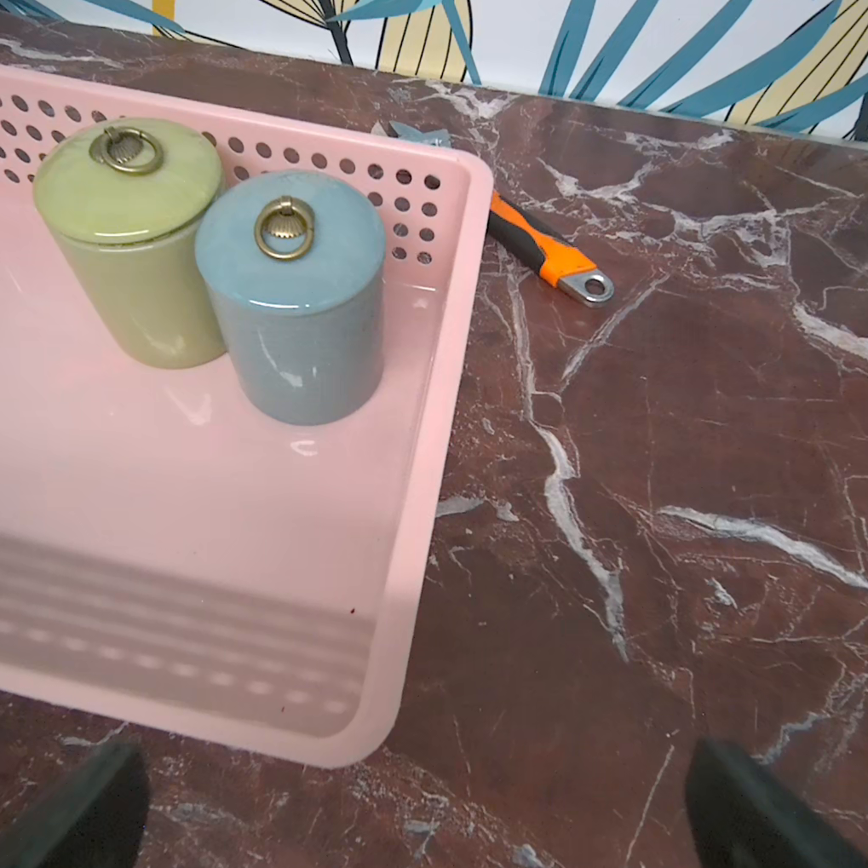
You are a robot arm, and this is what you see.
To crop this photo so the blue canister seen at 289,238 is cut out but the green canister seen at 130,181 stays in, which side should be trimmed: left or right?
[a] right
[b] left
Answer: [a] right
If the green canister seen at 130,181 were nudged slightly to the left from the camera's view, would the green canister seen at 130,181 and the blue canister seen at 289,238 end up closer together or further apart?
[a] further apart
[b] closer together
Answer: [a] further apart
